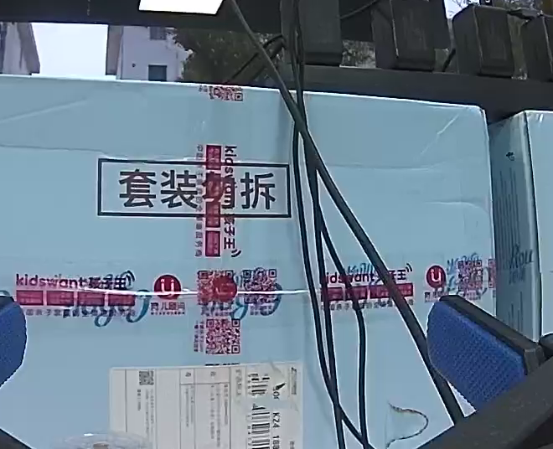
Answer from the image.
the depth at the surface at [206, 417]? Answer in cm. 41
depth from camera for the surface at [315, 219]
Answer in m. 0.45
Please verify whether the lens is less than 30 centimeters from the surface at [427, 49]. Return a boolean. False
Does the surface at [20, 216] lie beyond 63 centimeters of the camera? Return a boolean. False
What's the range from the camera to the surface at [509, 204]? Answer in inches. 21
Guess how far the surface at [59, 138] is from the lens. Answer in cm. 39
